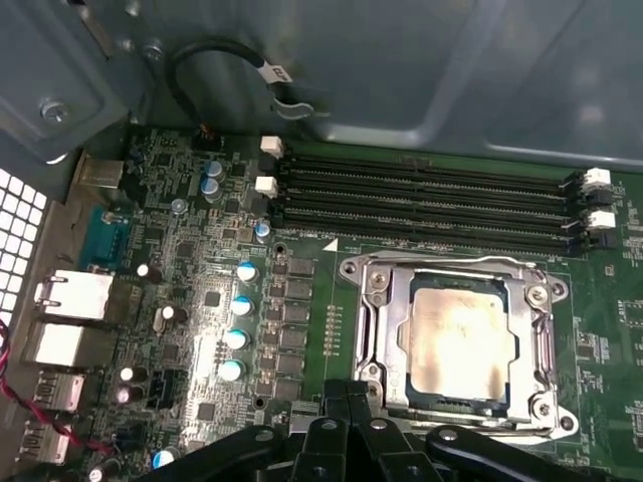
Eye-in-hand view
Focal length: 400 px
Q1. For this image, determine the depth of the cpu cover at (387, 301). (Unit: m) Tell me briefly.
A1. The distance between the lens and the cpu cover at (387, 301) is 0.171 m.

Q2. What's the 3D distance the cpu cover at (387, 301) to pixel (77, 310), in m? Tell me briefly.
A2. The 3D distance between the cpu cover at (387, 301) and pixel (77, 310) comes to 0.120 m.

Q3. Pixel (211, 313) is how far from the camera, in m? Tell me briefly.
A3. From where the picture was taken, pixel (211, 313) is about 0.173 m away.

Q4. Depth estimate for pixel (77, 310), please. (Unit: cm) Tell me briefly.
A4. The camera sees pixel (77, 310) at a depth of 14.4 cm.

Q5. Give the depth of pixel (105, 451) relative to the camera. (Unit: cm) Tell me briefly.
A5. From where the picture was taken, pixel (105, 451) is about 14.1 cm away.

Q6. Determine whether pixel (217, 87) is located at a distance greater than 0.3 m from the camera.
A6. No

